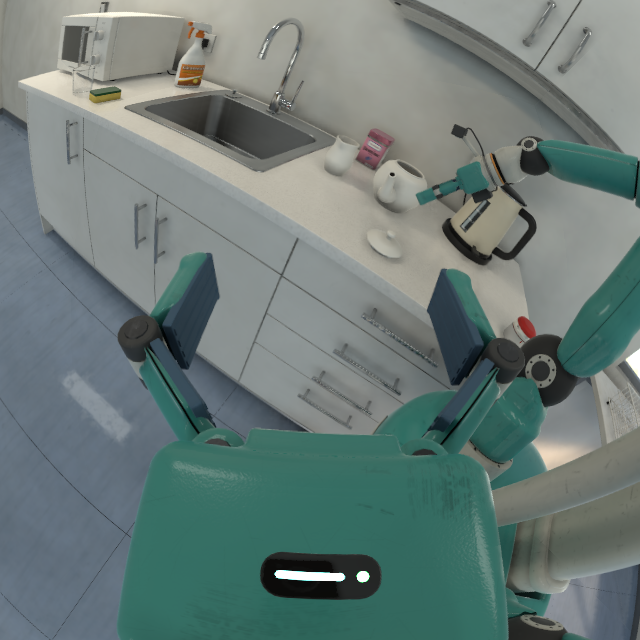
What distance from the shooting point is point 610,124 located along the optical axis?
0.39 metres

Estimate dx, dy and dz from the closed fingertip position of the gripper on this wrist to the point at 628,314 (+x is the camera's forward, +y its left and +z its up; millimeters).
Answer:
(136, -395, -10)

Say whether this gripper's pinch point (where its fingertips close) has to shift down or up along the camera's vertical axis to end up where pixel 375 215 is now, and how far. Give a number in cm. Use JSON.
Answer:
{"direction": "up", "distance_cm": 23.4}

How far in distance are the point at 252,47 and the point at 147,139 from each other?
0.69 metres

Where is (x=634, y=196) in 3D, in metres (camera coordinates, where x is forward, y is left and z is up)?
(0.281, -0.472, 0.186)

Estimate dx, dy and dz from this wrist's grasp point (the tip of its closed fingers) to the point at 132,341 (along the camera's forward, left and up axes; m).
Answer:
(-0.048, 0.061, -0.024)

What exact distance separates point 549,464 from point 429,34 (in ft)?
7.65

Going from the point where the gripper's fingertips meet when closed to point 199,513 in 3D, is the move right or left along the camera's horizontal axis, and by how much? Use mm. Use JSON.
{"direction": "left", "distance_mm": 23}

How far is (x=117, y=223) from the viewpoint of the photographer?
90.2cm

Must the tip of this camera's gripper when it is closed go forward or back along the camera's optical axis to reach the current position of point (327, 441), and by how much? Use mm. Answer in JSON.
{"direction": "back", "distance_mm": 74}

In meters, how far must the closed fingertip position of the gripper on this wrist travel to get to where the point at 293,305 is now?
0.65

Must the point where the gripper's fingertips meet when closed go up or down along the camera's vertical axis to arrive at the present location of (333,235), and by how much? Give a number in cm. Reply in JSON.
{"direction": "up", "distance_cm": 14.7}

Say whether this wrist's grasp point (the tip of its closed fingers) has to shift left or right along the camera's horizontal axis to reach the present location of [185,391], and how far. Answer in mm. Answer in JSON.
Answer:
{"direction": "left", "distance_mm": 38}

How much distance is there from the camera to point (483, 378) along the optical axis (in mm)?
86

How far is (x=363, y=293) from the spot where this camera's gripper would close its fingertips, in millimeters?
543

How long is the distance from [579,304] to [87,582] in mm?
2072

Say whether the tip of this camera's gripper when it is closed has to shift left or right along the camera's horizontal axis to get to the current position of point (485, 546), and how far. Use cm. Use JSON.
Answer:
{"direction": "right", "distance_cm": 2.7}

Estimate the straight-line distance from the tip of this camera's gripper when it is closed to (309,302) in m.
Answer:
0.62

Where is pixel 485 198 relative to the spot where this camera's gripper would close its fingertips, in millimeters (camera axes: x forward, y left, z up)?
(362, -300, 205)

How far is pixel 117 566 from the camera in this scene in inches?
27.08
